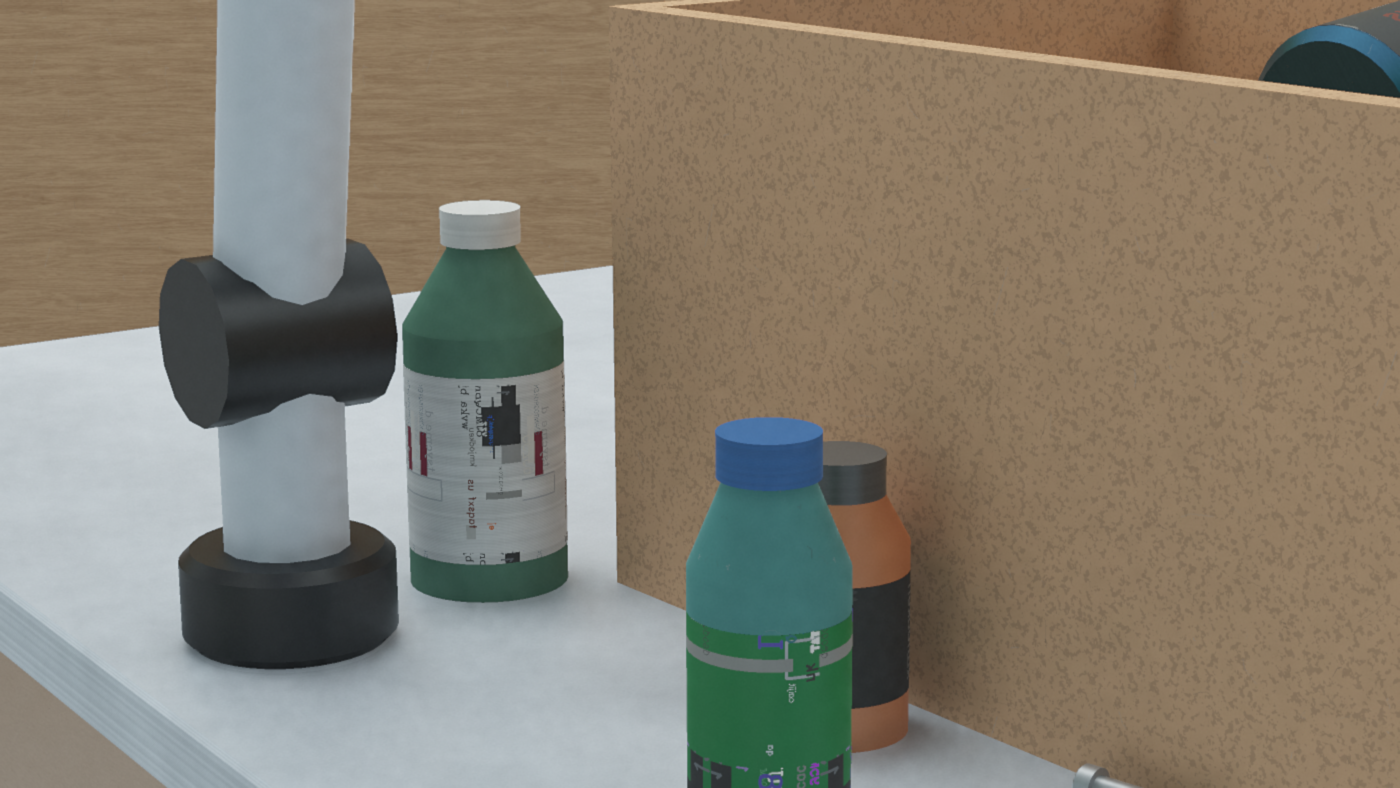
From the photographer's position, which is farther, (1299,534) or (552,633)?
(552,633)

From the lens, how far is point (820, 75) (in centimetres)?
86.5

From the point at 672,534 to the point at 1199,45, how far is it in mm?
328

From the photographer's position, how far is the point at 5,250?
158.13 inches

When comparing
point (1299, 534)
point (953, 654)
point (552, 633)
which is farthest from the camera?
point (552, 633)

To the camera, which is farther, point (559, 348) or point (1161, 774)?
point (559, 348)

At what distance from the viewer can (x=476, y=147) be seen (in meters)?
3.965

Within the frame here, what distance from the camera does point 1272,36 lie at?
107.6 cm

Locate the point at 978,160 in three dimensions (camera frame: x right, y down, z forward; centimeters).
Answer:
(8.6, -7.2, 81.1)

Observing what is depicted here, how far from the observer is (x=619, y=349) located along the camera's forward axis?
98.1cm

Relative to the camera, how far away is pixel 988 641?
0.842 m

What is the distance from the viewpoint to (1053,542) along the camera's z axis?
2.659 ft

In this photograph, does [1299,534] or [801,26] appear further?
[801,26]

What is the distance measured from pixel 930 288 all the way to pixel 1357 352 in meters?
0.169

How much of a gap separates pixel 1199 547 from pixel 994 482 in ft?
0.281

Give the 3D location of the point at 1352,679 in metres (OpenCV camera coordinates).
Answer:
(0.180, 0.079, 0.724)

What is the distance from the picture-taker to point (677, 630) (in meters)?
0.951

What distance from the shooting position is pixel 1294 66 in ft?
2.729

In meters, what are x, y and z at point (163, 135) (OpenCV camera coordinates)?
(-0.813, -0.392, 3.969)

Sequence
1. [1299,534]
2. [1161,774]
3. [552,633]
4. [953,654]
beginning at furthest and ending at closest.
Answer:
1. [552,633]
2. [953,654]
3. [1161,774]
4. [1299,534]

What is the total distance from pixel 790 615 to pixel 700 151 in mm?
254

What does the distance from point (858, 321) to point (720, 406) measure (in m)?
0.086

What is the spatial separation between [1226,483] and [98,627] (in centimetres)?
43.0
